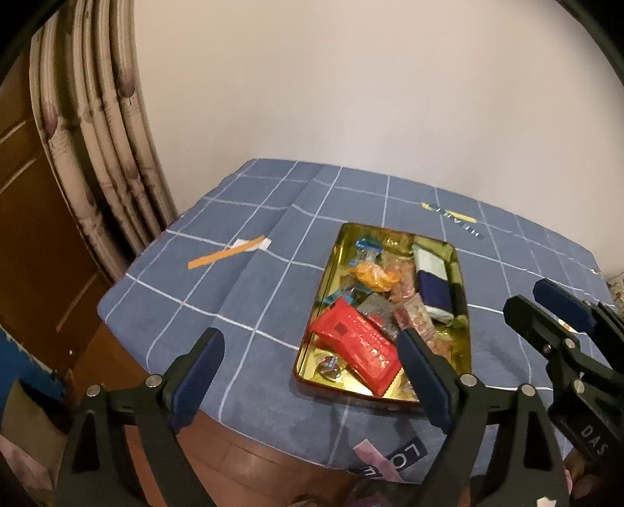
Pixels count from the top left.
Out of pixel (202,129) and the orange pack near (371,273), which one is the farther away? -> pixel (202,129)
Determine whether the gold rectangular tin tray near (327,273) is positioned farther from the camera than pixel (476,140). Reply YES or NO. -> NO
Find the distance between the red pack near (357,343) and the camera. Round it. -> 26 cm
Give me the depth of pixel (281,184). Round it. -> 58 cm
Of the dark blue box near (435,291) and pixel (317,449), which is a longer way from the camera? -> the dark blue box near (435,291)
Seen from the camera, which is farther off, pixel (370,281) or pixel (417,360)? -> pixel (370,281)
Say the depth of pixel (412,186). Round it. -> 58 cm
